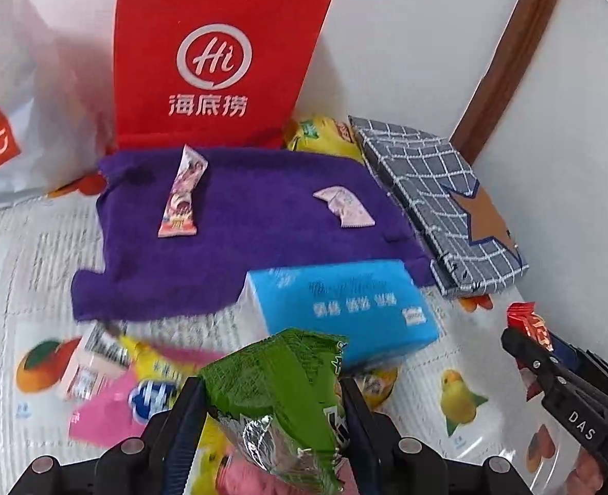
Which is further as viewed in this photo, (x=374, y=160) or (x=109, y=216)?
(x=374, y=160)

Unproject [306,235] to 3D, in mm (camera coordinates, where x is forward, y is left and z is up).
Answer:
(361, -3, 14)

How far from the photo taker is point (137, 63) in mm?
272

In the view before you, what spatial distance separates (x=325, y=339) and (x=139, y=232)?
0.758 ft

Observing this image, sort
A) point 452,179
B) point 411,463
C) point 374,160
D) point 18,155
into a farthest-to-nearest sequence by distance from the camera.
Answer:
1. point 452,179
2. point 374,160
3. point 18,155
4. point 411,463

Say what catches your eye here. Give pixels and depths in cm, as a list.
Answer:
- green foil snack bag (281, 406): 8.9 cm
- blue tissue pack (343, 307): 23.3 cm
- small pale pink packet (345, 207): 39.3 cm
- purple towel (250, 225): 34.6 cm
- long pink stick packet (182, 194): 31.1 cm

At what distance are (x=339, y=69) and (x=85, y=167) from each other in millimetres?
421

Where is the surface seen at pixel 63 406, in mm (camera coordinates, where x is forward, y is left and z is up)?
(162, 178, -110)

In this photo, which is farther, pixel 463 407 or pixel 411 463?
pixel 463 407

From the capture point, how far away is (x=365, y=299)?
24.6cm

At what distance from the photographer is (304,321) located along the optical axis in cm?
21.5

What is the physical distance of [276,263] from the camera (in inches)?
12.47

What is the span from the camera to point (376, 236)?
39.0 cm

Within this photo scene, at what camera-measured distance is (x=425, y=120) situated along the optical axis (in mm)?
622

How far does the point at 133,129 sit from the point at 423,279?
0.397 m

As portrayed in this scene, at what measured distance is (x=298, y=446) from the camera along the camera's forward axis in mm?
78

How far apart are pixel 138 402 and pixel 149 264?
135 millimetres

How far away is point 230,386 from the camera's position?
0.099 meters
